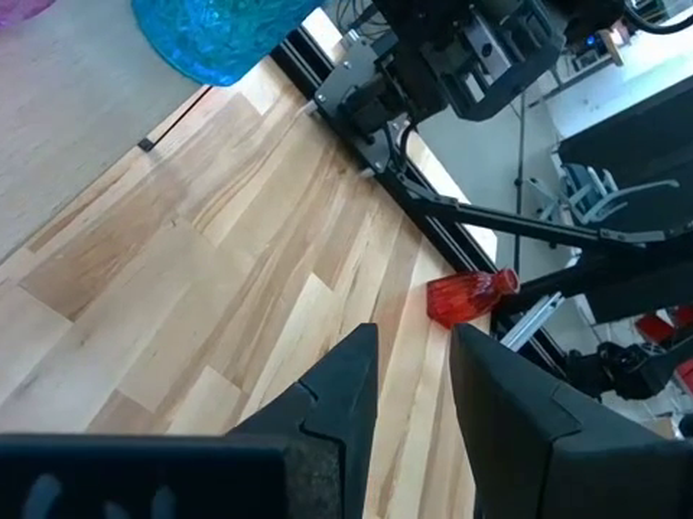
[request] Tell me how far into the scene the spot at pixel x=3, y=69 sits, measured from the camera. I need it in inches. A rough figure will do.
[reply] Approximately 7 inches
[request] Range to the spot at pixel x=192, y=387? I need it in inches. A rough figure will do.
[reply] Approximately 13 inches
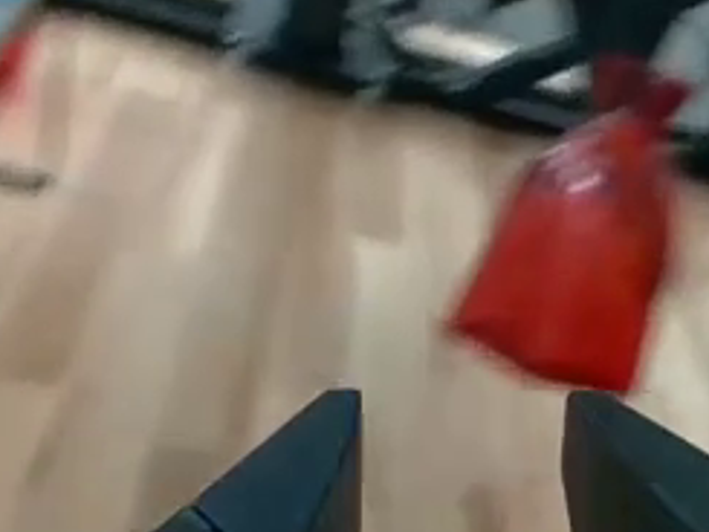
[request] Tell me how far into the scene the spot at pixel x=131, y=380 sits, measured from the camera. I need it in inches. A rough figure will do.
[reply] Approximately 17 inches
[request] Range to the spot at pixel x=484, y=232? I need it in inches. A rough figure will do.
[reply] Approximately 25 inches
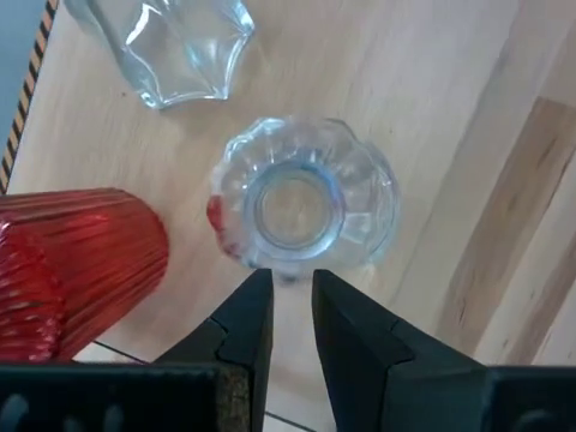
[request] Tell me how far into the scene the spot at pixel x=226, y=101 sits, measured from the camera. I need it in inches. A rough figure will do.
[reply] Approximately 7 inches
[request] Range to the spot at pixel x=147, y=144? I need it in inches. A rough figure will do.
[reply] Approximately 7 inches
